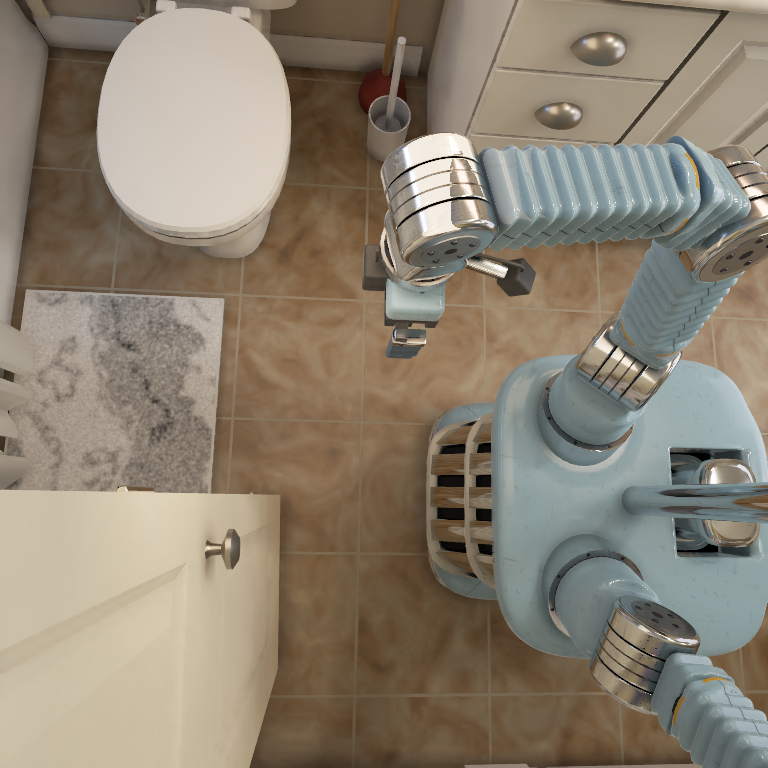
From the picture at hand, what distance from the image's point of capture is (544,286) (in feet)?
5.399

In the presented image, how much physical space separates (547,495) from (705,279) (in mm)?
523

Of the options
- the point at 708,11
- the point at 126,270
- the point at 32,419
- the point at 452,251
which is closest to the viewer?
the point at 452,251

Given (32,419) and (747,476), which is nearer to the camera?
(747,476)

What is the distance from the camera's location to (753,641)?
1519 mm

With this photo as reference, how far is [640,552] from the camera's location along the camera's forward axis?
1.006m

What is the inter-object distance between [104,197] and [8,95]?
0.306 metres

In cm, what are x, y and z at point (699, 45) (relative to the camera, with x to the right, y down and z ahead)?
(48.9, -52.4, 92.5)

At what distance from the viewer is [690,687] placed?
0.692m

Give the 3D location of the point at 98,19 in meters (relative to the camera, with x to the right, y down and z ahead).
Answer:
(-0.744, -0.949, 1.555)

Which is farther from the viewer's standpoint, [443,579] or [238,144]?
[443,579]

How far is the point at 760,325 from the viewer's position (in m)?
1.684

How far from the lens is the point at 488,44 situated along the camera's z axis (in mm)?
1015

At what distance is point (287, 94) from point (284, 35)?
0.520m

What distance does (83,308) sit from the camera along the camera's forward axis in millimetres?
1509

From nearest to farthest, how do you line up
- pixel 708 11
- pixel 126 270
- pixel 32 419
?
1. pixel 708 11
2. pixel 32 419
3. pixel 126 270

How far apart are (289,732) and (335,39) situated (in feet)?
5.746

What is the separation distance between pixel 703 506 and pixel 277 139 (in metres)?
0.989

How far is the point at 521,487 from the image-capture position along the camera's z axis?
101.0cm

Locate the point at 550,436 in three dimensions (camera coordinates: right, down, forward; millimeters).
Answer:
(279, 88, 1001)

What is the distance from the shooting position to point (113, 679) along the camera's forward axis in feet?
1.075

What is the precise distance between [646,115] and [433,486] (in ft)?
2.782

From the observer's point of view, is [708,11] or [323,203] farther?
[323,203]
